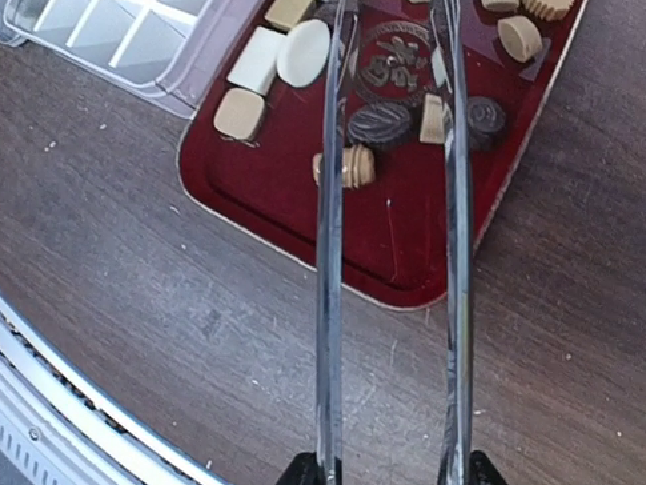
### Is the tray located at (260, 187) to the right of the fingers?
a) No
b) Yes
a

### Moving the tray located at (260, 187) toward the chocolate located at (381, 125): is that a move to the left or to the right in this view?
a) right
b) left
a

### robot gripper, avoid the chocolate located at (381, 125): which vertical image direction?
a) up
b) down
b

